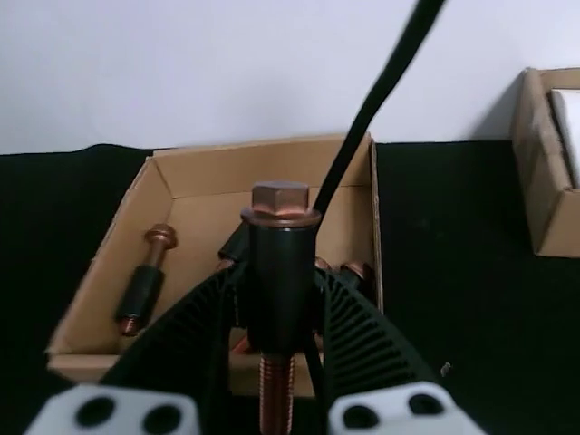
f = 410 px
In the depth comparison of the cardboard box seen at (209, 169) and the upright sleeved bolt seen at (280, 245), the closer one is the upright sleeved bolt.
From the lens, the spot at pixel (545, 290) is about 248 millimeters away.
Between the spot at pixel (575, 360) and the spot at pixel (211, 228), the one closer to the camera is the spot at pixel (575, 360).
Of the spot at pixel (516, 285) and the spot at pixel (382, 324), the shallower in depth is the spot at pixel (382, 324).
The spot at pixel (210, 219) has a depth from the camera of 373 millimeters.
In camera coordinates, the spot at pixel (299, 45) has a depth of 338 millimeters.
